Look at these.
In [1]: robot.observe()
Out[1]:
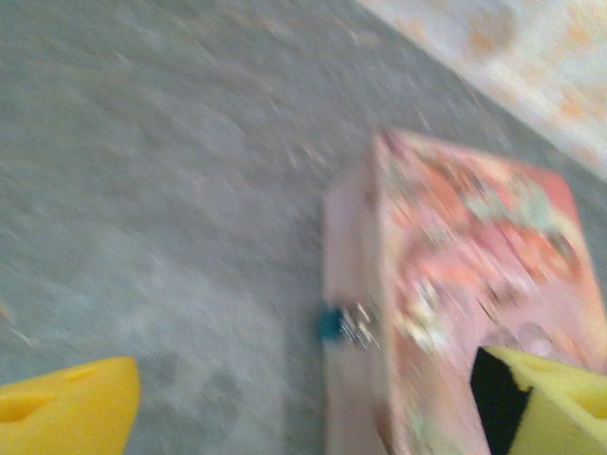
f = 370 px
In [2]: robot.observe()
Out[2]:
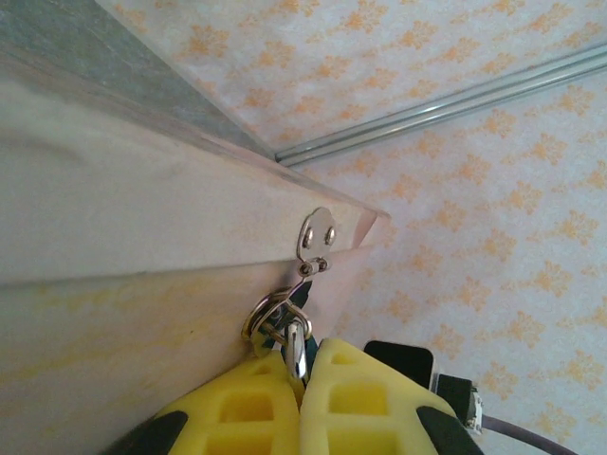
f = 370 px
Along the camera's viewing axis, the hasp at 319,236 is 9.1 centimetres out.
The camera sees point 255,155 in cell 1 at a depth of 30.1 centimetres.
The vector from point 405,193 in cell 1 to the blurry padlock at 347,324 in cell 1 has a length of 8.8 centimetres.
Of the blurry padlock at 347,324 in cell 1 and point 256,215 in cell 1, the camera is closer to the blurry padlock at 347,324 in cell 1.
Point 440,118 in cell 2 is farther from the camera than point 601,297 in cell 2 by 11.7 centimetres.
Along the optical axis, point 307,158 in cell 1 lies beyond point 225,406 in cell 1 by 8.6 centimetres.
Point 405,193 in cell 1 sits 22.9 centimetres from the camera.
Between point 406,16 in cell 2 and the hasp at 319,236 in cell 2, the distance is 49.8 centimetres.
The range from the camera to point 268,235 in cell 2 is 7.4 centimetres.
